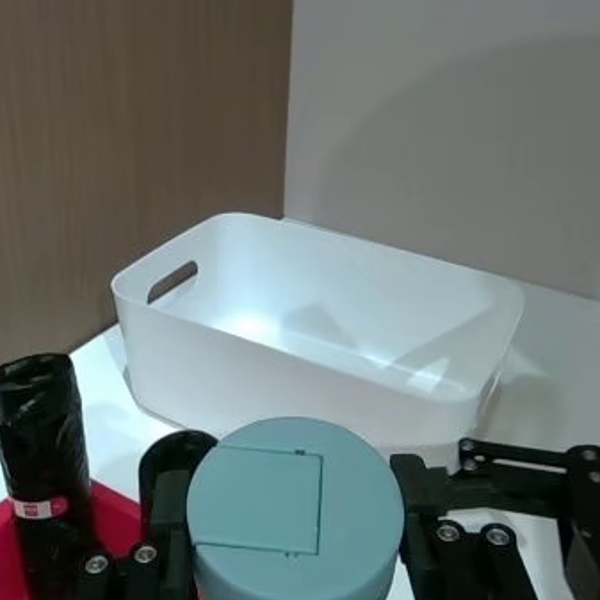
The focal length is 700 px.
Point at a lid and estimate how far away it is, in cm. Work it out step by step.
Position in the image: (292, 527)
Edges: (189, 533), (403, 521)
Apparent size = √((403 − 189)² + (533 − 521)²) = 214 px
Actual size ≈ 4.9 cm
Distance from the camera = focal length × actual size / apparent size = 700 × 4.9 / 214 = 16.0 cm
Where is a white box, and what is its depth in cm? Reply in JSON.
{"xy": [314, 333], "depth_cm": 69.5}
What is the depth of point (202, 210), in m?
0.809
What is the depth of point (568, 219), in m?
0.760
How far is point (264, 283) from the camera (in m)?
0.705
